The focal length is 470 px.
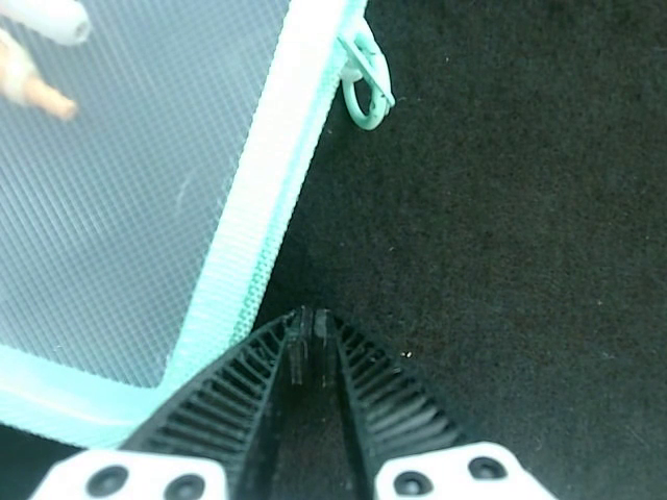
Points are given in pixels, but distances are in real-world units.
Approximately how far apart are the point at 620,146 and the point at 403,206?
72 millimetres

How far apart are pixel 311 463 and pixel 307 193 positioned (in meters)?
0.08

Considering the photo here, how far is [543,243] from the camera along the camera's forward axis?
5.63 inches

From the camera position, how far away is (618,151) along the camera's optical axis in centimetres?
14.6

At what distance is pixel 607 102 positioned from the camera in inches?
5.89

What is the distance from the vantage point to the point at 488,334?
0.464ft

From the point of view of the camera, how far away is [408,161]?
0.14 metres

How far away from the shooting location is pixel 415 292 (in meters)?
0.14

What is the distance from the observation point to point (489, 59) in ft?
0.48

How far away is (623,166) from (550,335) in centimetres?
5.7

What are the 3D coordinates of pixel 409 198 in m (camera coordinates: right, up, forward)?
(0.023, 0.013, 0.142)

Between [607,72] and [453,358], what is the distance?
0.10m

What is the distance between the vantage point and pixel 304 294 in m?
0.14

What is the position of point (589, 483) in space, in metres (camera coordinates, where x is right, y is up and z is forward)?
(0.078, -0.073, 0.143)

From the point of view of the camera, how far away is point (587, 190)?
0.14m

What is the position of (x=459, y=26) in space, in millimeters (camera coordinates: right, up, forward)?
(40, 67, 147)

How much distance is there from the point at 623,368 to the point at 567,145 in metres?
0.07

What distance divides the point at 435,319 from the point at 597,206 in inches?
2.38
